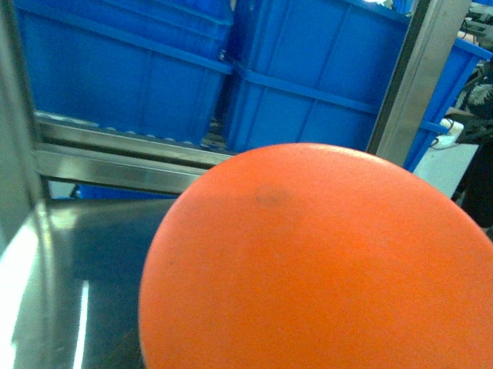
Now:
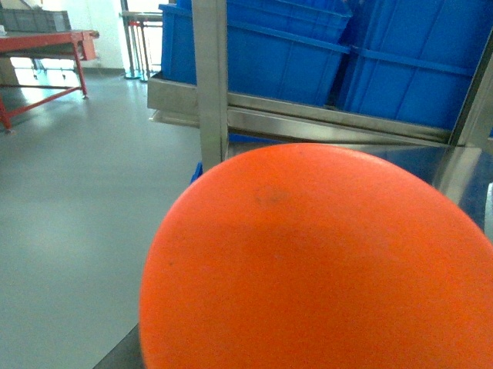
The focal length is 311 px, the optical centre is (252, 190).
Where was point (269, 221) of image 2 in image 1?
moved
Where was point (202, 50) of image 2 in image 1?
out of view
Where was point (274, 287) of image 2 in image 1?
moved
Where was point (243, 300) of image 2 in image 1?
moved
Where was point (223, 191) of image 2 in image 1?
moved
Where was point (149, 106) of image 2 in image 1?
out of view
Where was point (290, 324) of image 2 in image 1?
moved
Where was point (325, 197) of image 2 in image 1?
moved
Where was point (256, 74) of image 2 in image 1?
[100, 93]
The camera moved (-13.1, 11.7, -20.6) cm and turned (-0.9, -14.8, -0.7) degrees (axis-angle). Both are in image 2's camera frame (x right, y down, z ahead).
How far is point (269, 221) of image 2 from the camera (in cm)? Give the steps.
Same point in image 1: it moved, so can't triangulate
Depth by eye ≈ 6.9 cm
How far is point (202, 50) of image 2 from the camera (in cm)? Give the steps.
Same point in image 1: out of view, so can't triangulate
Depth by eye ≈ 63.1 cm
